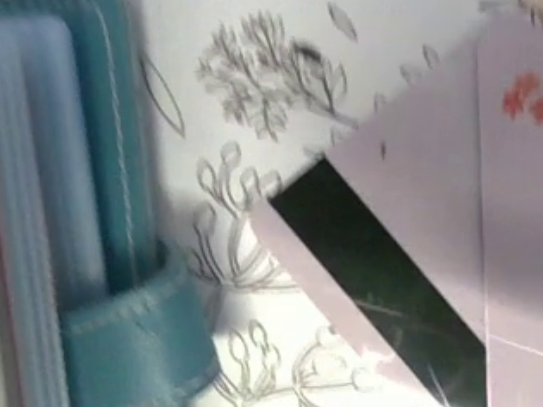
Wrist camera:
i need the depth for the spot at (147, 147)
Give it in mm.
126mm from the camera.
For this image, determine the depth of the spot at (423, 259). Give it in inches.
I'd say 4.6in.
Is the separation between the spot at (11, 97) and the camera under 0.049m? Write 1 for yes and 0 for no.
0
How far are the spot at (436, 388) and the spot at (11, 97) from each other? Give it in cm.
Roughly 8.0cm.
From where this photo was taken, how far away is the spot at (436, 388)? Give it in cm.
The spot at (436, 388) sits about 12.2cm away.
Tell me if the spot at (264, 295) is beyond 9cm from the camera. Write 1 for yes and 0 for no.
1
